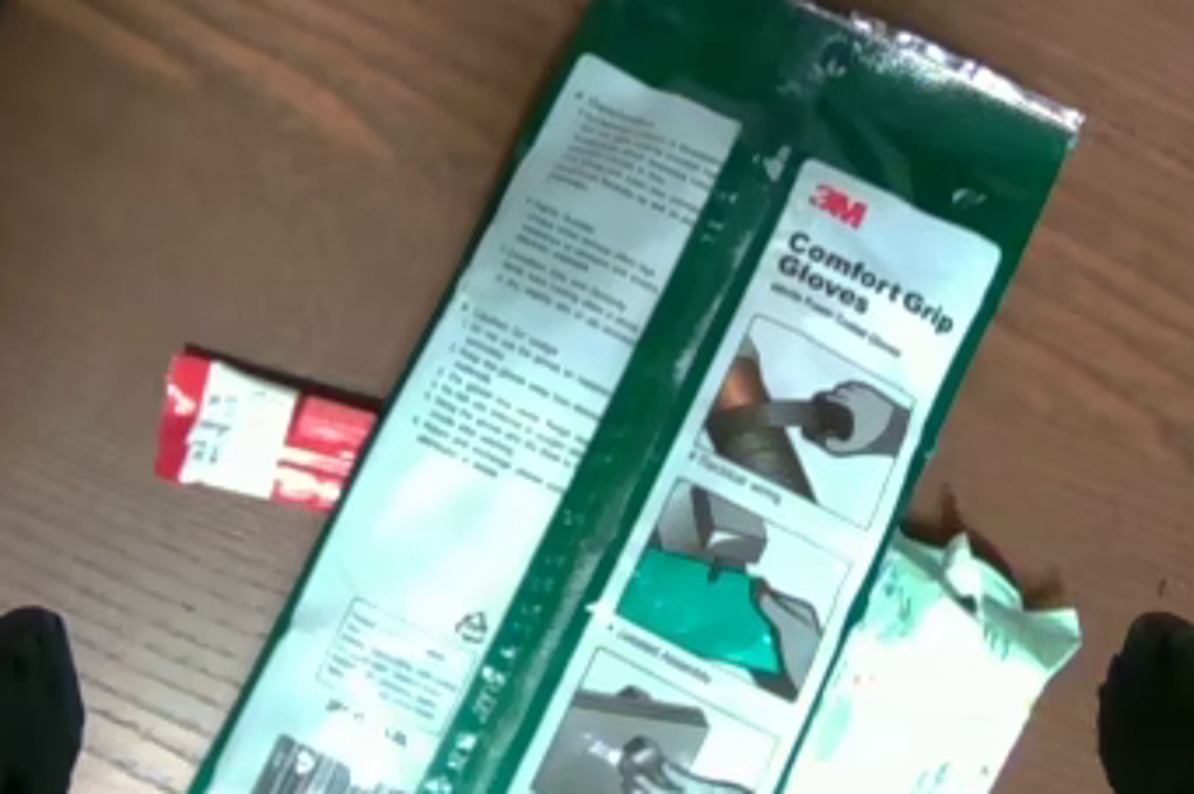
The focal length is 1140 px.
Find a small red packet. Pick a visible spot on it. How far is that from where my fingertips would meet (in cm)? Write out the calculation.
Where the fingertips would meet: pixel (572, 678), depth ≈ 9.5 cm
Small red packet: pixel (267, 431), depth ≈ 30.9 cm
Ahead = object depth − fingertip depth = 30.9 − 9.5 = 21.4 cm
Right of the fingertips ≈ -8.5 cm
Down from the fingertips ≈ 0.9 cm
Total distance = √(ahead² + right² + down²) = √(21.4² + (-8.5)² + 0.9²) = 23.0 cm
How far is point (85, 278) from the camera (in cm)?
31.1
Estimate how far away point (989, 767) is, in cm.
29.4
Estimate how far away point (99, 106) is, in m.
0.317
